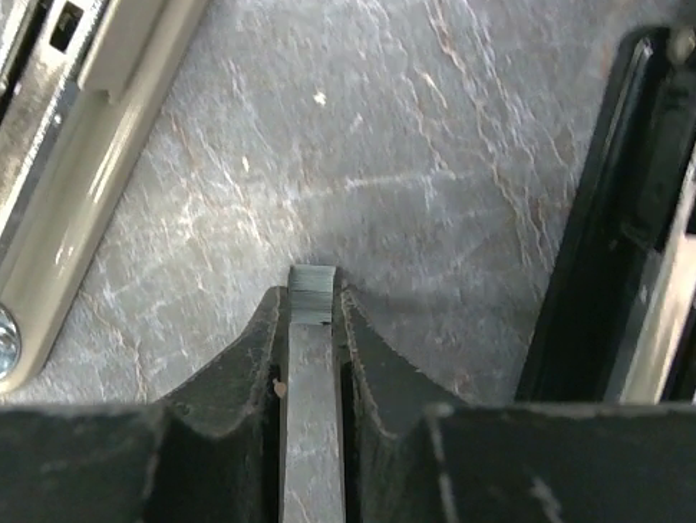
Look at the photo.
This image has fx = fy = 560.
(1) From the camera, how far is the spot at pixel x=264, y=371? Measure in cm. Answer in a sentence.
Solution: The spot at pixel x=264, y=371 is at a depth of 9.2 centimeters.
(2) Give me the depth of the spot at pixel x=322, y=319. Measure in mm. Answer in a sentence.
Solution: From the lens, the spot at pixel x=322, y=319 is about 156 millimeters away.
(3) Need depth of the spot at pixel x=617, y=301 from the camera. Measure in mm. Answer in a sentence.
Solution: The distance from the camera to the spot at pixel x=617, y=301 is 130 millimeters.
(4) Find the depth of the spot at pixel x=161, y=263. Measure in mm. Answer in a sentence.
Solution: The range from the camera to the spot at pixel x=161, y=263 is 156 millimeters.
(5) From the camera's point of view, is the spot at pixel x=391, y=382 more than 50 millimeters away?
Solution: Yep.
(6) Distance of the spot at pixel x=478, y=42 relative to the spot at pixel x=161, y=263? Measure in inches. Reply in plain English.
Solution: Straight-line distance, the spot at pixel x=161, y=263 to the spot at pixel x=478, y=42: 4.0 inches.
